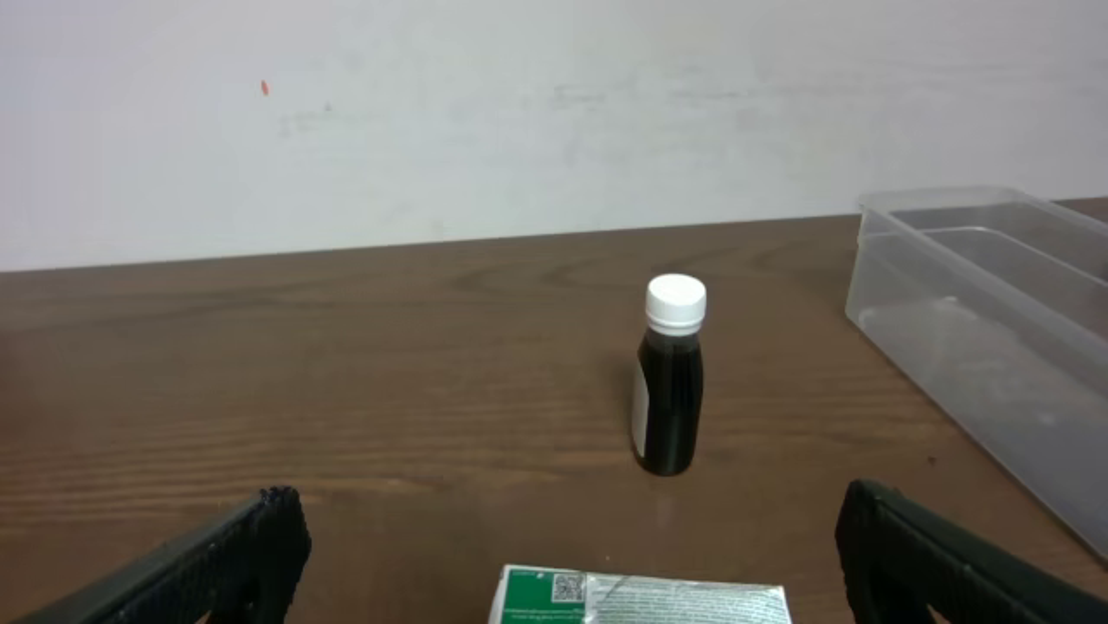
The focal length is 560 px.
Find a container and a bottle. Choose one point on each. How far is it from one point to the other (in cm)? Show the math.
Container: pixel (979, 283), depth ≈ 31.2 cm
Bottle: pixel (670, 366), depth ≈ 28.9 cm
Gap across the image ≈ 18.4 cm
Depth gap = 31.2 - 28.9 = 2.3 cm
Distance = sqrt(gap across the image^2 + depth gap^2) = sqrt(18.4^2 + 2.3^2) = 18.5 cm
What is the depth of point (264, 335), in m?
0.460
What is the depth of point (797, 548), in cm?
27.9
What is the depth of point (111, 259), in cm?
58.1
